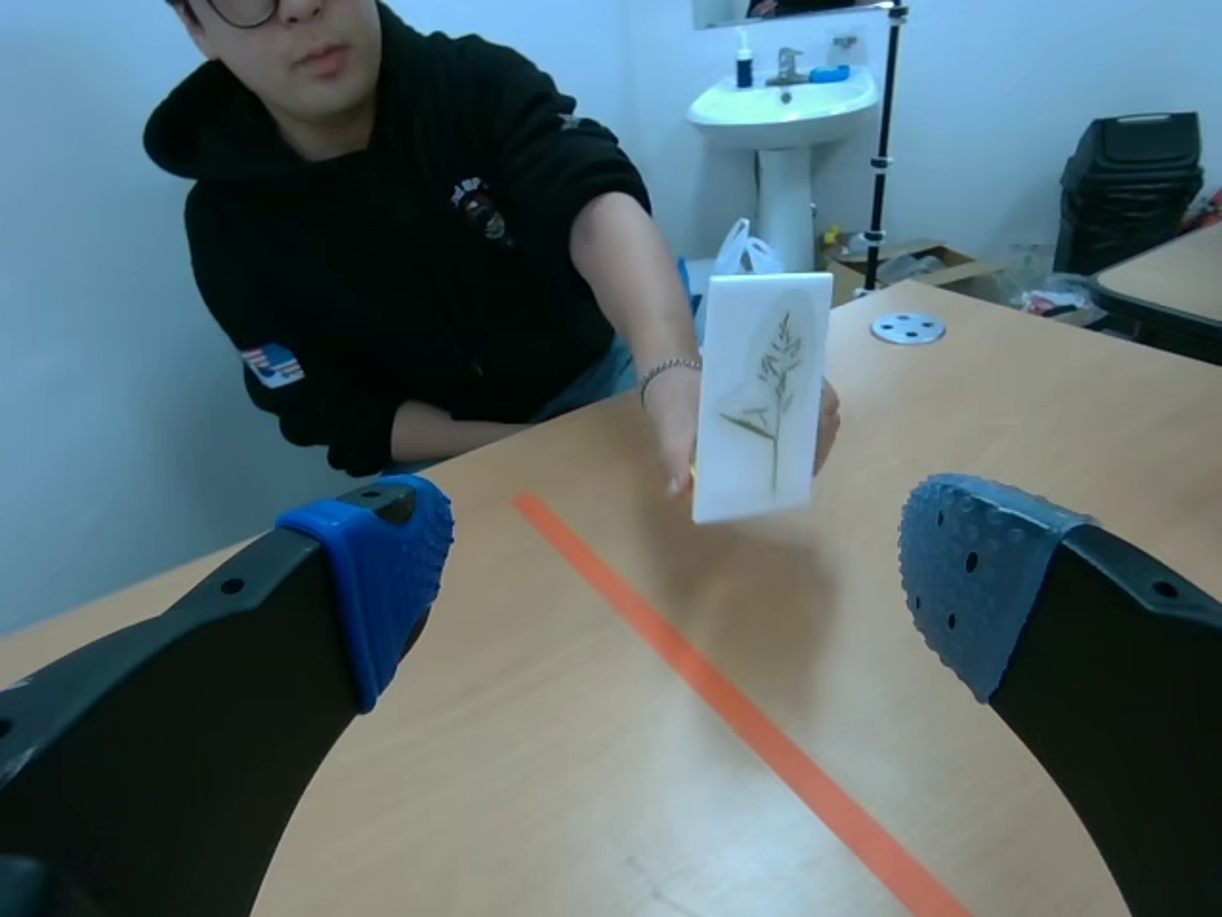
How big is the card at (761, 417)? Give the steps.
True span: about 13.7 cm
Opposite edges: (755, 516), (770, 274)
Span in pixels = sqrt((770 - 755)^2 + (516 - 274)^2) = 242 px
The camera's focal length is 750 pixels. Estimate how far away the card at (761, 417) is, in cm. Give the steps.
Distance from the camera = focal length * true span / span in pixels = 750 * 13.7 / 242 = 42.5 cm
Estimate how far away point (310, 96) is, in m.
0.58
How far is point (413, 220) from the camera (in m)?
0.70
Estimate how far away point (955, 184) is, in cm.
256.5
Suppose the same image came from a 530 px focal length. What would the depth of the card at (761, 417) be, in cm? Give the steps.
Distance from the camera = focal length * true span / span in pixels = 530 * 13.7 / 242 = 30.0 cm
